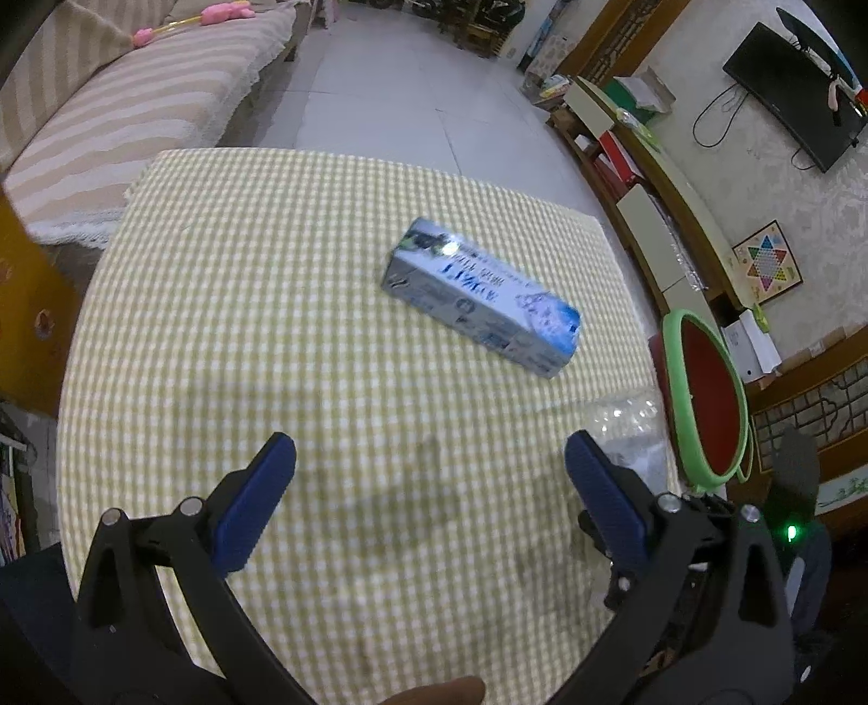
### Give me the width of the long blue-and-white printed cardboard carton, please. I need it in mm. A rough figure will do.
60 mm

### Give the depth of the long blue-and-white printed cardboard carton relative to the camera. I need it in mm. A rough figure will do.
209 mm

